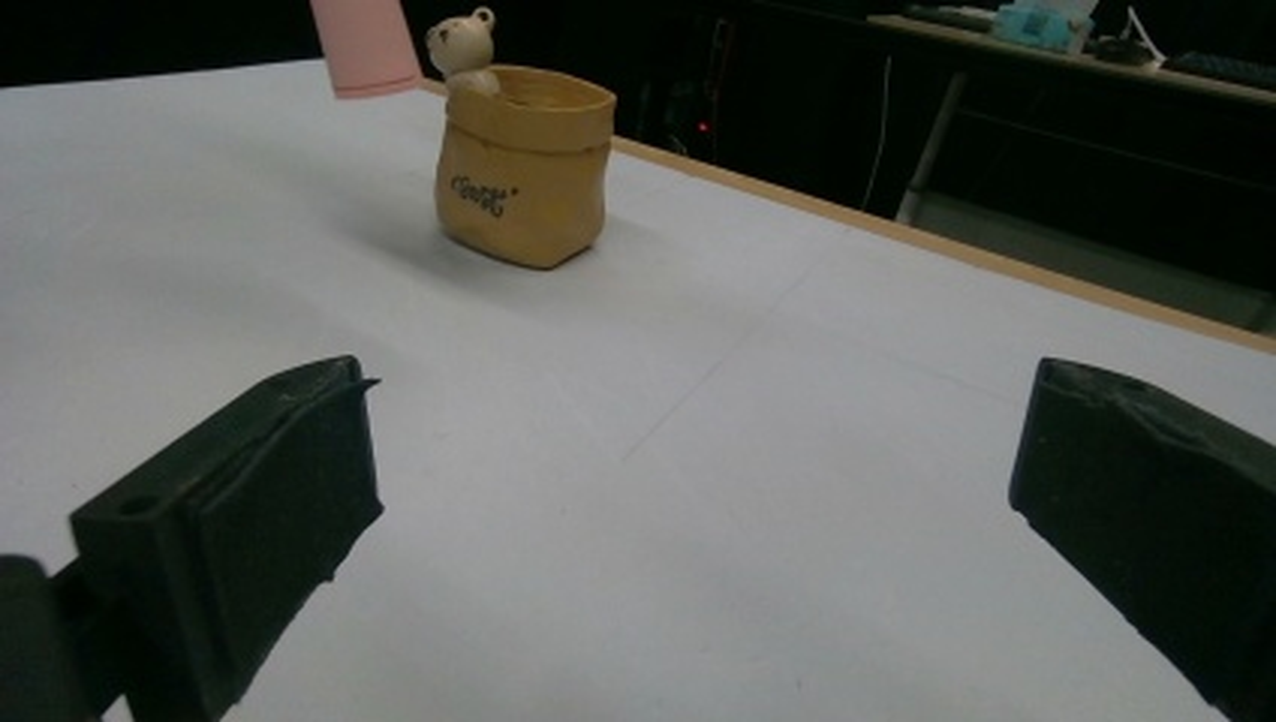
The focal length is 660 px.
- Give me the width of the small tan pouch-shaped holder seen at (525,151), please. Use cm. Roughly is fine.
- 8 centimetres
